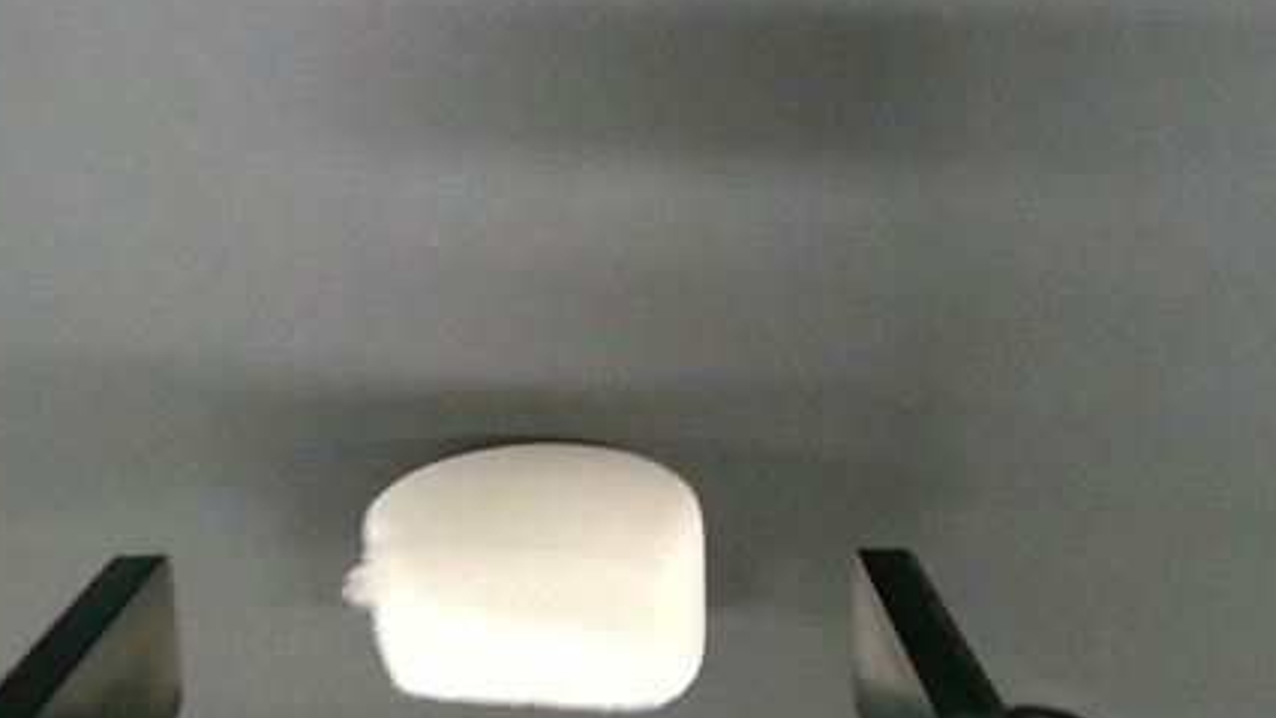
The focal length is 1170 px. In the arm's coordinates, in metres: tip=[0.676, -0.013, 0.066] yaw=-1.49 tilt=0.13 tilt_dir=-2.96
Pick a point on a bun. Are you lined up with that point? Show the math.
Bun: pixel (538, 572)
Where the gripper would land: (536, 410)
Offset right in the image ≈ 0.002 m
Offset up in the image ≈ -0.014 m
Image right, in the arm's axes = (cos(yaw), sin(yaw)) = (cos(-1.49), sin(-1.49)) = (0.081, -0.997)
Image up, in the arm's axes = (-sin(yaw), cos(yaw)) = (0.997, 0.081)
Move = offset right × image right + offset up × image up = 0.002 × (0.081, -0.997) + (-0.014) × (0.997, 0.081) = (-0.014, -0.003) m
Target = tip + move = (0.676, -0.013) + (-0.014, -0.003) = (0.662, -0.016) m
Distance to move = √((-0.014)² + (-0.003)²) = 0.014 m
Lined up (within 0.02 m)? 0.014 < 0.02, so yes
